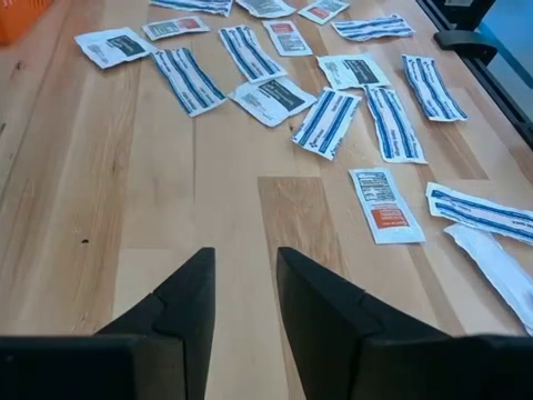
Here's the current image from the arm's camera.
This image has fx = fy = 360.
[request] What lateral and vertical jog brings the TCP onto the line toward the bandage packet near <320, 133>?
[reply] Right: 7 centimetres and up: 1 centimetre.
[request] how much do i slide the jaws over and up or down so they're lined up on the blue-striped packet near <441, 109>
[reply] Right: 19 centimetres and up: 3 centimetres.
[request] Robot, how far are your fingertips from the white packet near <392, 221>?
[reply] Roughly 17 centimetres.
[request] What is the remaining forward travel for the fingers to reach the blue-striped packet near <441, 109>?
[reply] Roughly 22 centimetres.
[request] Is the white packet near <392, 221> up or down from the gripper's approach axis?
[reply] Shift down.
